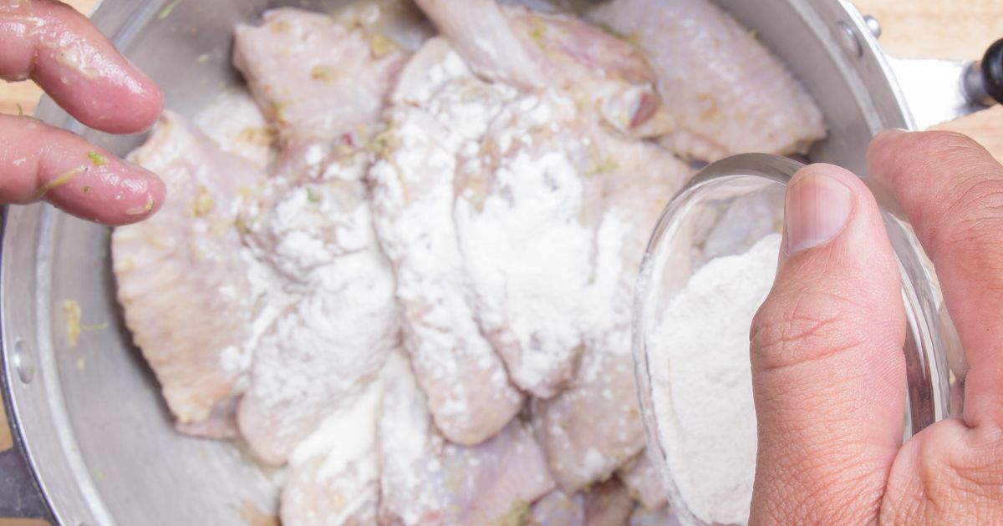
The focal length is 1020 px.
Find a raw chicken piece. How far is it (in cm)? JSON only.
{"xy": [432, 240], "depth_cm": 24.2}
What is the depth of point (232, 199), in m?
0.26
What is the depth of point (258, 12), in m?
0.27
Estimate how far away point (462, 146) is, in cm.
24.7
